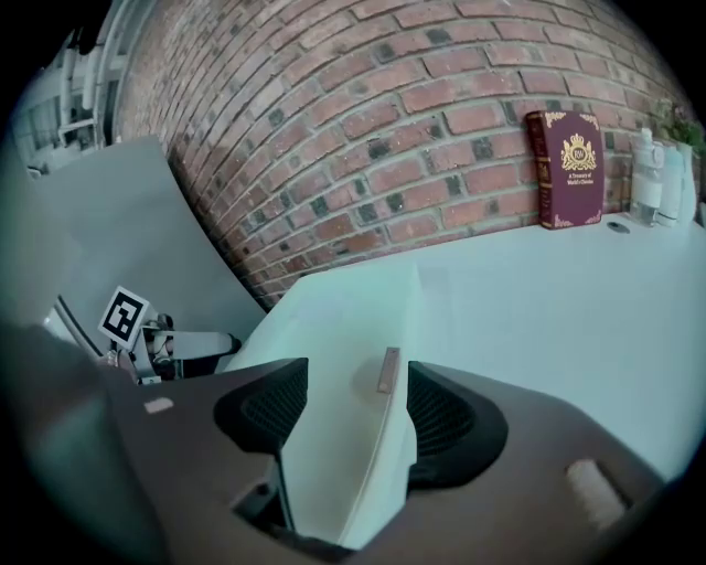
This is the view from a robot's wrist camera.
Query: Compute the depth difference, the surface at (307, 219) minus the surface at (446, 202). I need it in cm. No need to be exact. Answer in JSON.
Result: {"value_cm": 11}
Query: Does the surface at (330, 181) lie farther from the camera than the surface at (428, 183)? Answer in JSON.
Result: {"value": true}
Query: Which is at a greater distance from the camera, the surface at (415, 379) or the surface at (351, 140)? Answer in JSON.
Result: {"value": "surface at (351, 140)"}
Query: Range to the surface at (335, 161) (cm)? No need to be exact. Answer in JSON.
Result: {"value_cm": 30}
